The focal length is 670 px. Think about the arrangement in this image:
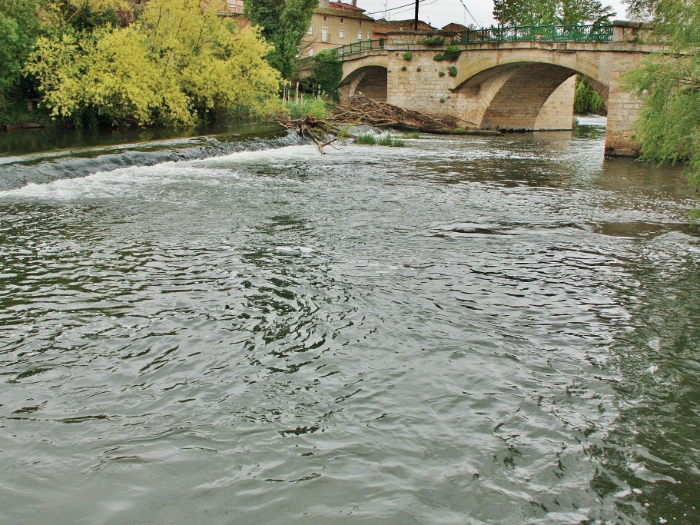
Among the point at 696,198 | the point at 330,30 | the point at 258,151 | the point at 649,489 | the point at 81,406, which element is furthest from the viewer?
the point at 330,30

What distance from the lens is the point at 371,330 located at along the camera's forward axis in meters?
6.09

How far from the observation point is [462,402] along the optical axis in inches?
187

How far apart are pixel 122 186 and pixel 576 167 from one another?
12245mm

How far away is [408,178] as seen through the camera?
15649mm

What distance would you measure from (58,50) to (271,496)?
2311 cm

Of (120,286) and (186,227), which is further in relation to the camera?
(186,227)

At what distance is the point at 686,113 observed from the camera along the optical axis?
886cm

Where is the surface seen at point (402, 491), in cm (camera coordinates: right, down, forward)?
(29, 127, 373)

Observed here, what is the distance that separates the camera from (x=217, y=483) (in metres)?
3.78

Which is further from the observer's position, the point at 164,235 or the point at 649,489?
the point at 164,235

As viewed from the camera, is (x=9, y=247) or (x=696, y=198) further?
(x=696, y=198)

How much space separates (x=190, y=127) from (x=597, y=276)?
2011 centimetres

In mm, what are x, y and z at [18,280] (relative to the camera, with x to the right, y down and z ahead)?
(-3596, 192, 7304)

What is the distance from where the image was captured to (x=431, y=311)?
6.59m

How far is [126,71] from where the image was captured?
22.7 m

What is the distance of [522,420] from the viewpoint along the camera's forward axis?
448 cm

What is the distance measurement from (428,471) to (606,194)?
11421 millimetres

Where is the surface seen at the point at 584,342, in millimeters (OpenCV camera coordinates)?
(2037, 695, 5833)

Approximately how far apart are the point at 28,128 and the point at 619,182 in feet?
67.6

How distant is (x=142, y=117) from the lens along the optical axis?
77.9 feet

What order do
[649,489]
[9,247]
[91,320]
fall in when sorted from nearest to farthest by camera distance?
1. [649,489]
2. [91,320]
3. [9,247]

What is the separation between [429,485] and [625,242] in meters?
6.86
